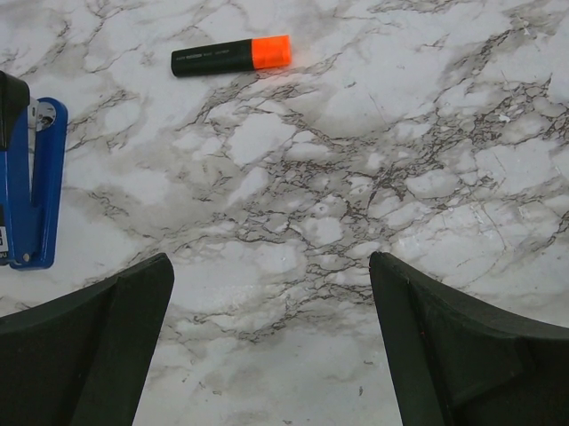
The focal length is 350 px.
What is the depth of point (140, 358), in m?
0.115
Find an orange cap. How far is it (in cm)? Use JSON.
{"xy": [271, 51], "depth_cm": 29.4}
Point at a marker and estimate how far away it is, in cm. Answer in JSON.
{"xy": [253, 53], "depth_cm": 29.4}
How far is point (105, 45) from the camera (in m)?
0.327
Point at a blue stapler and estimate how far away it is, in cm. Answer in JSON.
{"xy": [32, 124], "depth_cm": 28.4}
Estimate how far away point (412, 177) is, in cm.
27.5
